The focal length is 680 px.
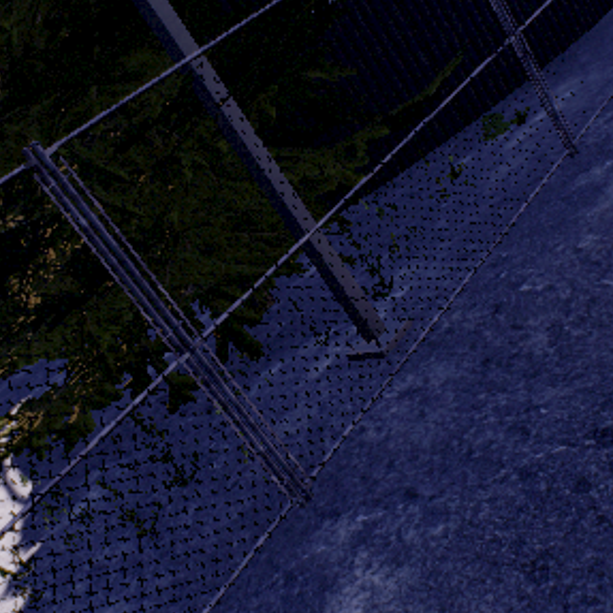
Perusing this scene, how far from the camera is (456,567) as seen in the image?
3.89 metres

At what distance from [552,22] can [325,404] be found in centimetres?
923

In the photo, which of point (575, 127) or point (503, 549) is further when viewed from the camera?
point (575, 127)

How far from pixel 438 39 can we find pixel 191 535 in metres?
9.15

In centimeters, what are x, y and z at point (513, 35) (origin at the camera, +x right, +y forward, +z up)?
(218, 744, 287)

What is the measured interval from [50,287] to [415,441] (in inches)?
212

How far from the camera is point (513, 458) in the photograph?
441 cm

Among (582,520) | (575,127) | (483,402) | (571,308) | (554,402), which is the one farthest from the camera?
(575,127)

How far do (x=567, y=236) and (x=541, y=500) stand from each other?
3079 millimetres

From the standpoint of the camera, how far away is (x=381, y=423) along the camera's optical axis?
5.46m

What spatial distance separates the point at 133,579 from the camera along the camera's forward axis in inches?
222

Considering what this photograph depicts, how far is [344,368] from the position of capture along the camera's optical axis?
22.0ft

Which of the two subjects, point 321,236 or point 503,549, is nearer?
point 503,549

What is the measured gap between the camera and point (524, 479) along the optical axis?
421 cm

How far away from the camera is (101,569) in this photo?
6123mm

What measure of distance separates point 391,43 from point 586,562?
31.3ft

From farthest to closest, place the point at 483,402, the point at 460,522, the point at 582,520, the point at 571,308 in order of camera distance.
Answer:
the point at 571,308 > the point at 483,402 > the point at 460,522 > the point at 582,520

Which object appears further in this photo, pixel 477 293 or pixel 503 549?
pixel 477 293

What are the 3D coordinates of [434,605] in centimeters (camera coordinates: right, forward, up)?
(69, 375, -163)

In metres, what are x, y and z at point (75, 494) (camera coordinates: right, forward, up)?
(-2.81, 8.11, -2.29)

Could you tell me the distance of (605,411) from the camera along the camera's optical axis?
4.49 meters

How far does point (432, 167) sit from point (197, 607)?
26.5 feet

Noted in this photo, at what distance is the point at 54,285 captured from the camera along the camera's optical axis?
8.38 meters
